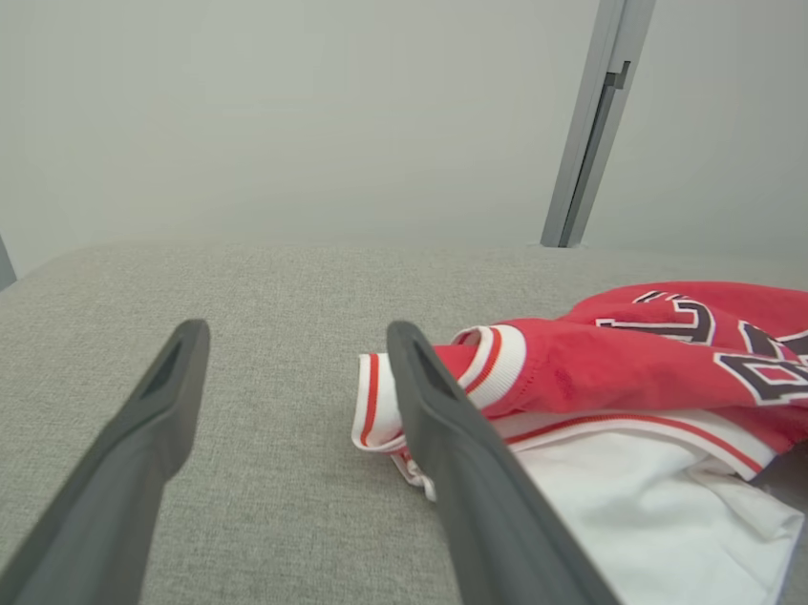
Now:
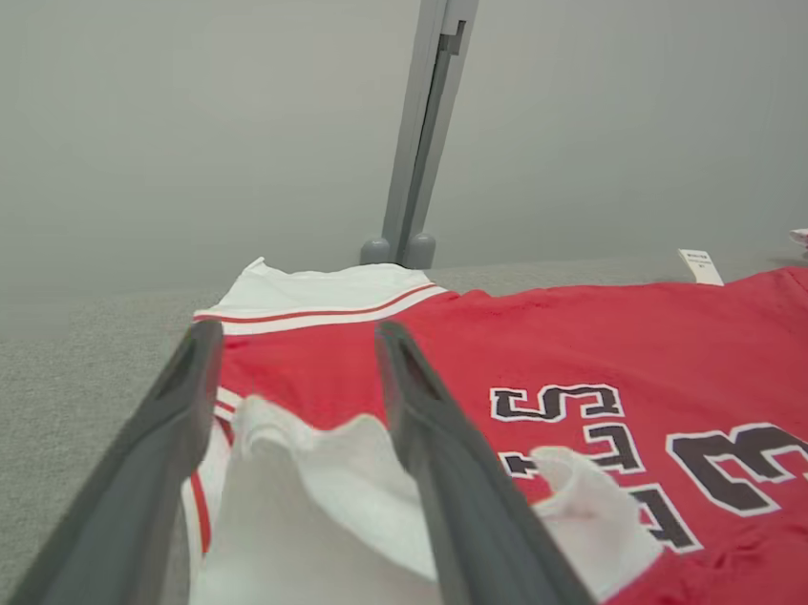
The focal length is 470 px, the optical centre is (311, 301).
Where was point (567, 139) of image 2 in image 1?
[735, 164]
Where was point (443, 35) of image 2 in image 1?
[609, 73]
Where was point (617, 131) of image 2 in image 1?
[791, 159]
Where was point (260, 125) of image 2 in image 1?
[445, 142]
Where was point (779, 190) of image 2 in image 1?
out of view
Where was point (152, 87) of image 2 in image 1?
[369, 112]
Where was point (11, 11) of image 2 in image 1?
[287, 62]
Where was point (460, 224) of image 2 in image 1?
[619, 238]
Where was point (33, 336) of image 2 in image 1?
[300, 246]
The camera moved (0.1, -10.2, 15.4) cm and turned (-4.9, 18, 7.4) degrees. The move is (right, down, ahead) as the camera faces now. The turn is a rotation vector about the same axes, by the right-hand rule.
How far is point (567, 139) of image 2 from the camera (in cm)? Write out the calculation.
Match in image 1: (735, 164)
Lens distortion: too large to triangulate
Depth by eye ≈ 62.1 cm
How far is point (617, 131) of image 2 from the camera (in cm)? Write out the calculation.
Match in image 1: (791, 159)
Lens distortion: too large to triangulate
Depth by eye ≈ 62.6 cm
